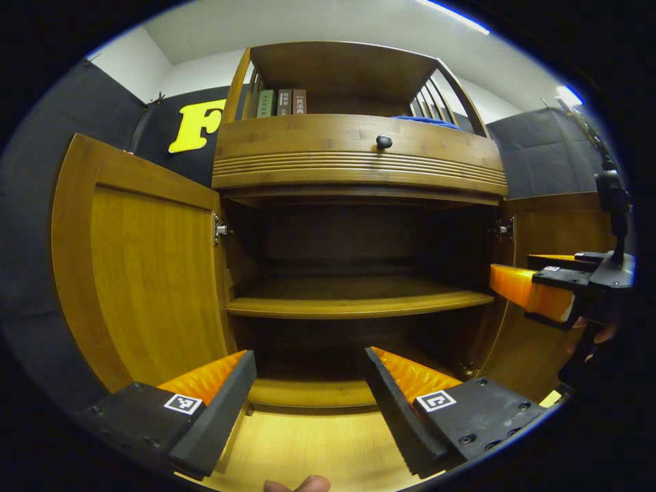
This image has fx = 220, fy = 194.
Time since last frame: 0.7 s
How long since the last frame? 0.7 s
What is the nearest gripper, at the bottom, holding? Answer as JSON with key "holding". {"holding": null}
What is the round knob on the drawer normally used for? Pulling the drawer open
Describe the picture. A fisheye view shows an open wooden cabinet with empty shelves, a drawer above them and books on top, with black and orange gripper jaws in the foreground.
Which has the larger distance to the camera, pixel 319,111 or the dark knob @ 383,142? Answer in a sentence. Pixel 319,111 is more distant.
